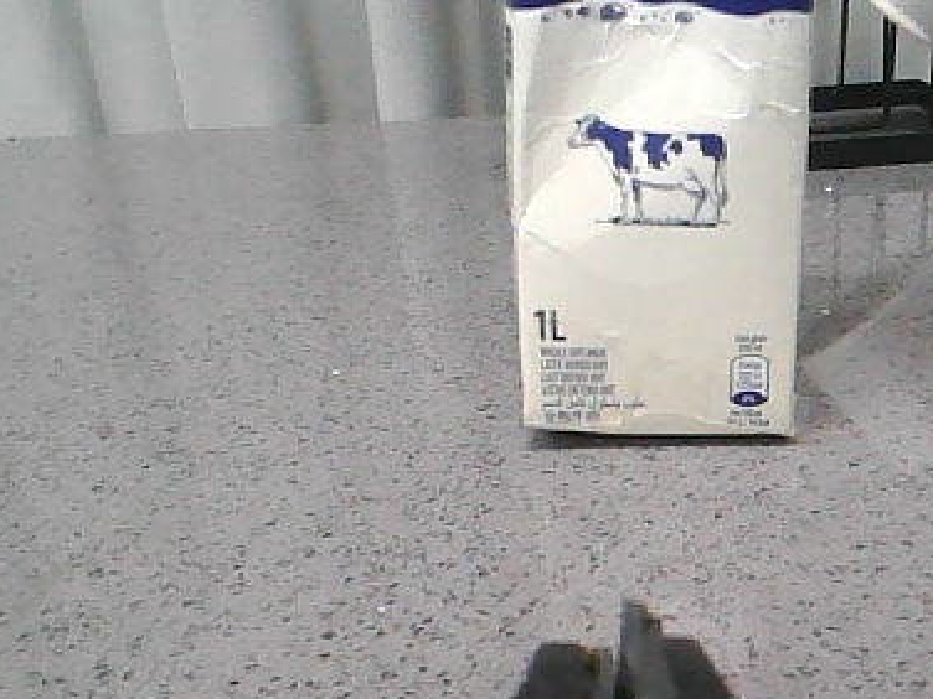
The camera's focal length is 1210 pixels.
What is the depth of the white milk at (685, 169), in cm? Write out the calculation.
Real size ~ 7.4 cm
Edges: (509, 169), (807, 169)
Apparent size = 807 - 509 = 298 px
Distance from the camera = focal length * real size / apparent size = 1210 * 7.4 / 298 = 30.0 cm
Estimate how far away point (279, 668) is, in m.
0.25
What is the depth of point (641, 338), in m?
0.32
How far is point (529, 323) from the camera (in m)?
0.32
